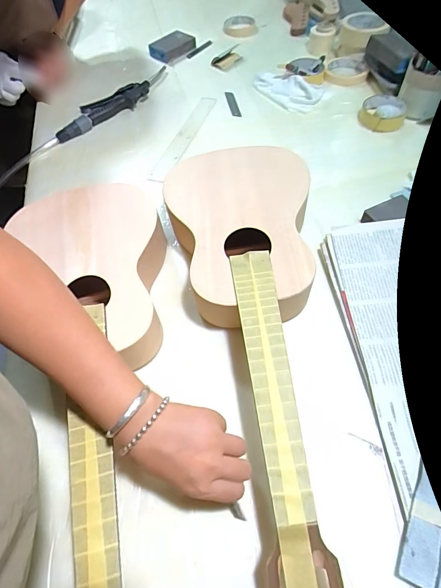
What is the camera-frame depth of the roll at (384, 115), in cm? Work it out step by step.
Edges: (358, 113), (406, 113)
True size parallel to the image plane ≈ 8.7 cm
Apparent size = 406 - 358 = 48 px
Focal length ≈ 350 px
Distance = focal length * true size / apparent size = 350 * 8.7 / 48 = 63.4 cm
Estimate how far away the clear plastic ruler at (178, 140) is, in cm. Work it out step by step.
Edges: (211, 98), (154, 181)
True size parallel to the image plane ≈ 18.8 cm
Apparent size = sqrt((211 - 154)^2 + (181 - 98)^2) = 101 px
Distance = focal length * true size / apparent size = 350 * 18.8 / 101 = 65.1 cm
